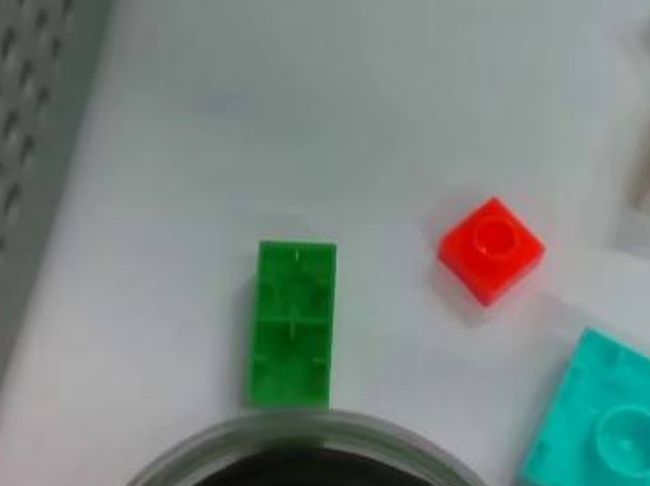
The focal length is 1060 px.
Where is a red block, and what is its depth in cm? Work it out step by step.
Pixel: (490, 248)
Edges: (460, 279), (519, 223)
Size in pixels = √((519 − 460)² + (279 − 223)²) = 81 px
Physical size ≈ 1.7 cm
Depth = focal length × physical size / size in pixels = 1060 × 1.7 / 81 = 22.2 cm
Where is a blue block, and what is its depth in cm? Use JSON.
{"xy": [635, 438], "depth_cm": 19.8}
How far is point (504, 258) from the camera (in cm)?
21.3
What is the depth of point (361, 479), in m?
0.18
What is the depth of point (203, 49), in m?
0.24
